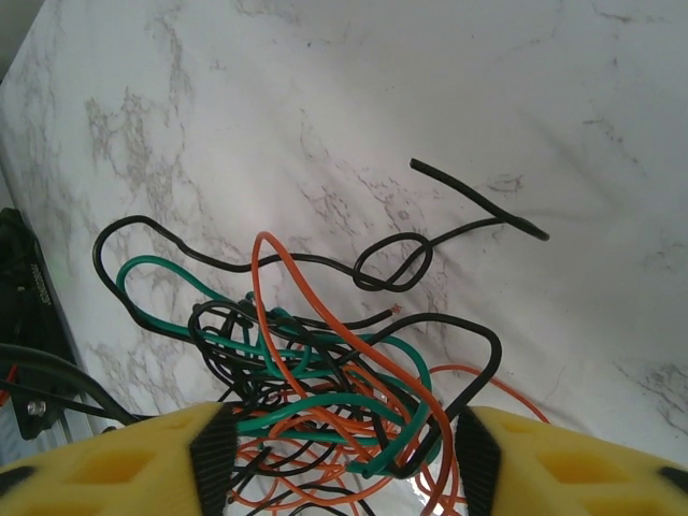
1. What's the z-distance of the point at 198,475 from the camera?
approximately 68 millimeters
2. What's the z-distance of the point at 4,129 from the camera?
approximately 420 millimeters
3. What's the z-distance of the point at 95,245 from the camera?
approximately 297 millimeters
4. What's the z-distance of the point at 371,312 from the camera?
approximately 191 millimeters
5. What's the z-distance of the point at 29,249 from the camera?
approximately 352 millimeters
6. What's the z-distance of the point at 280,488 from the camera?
approximately 203 millimeters
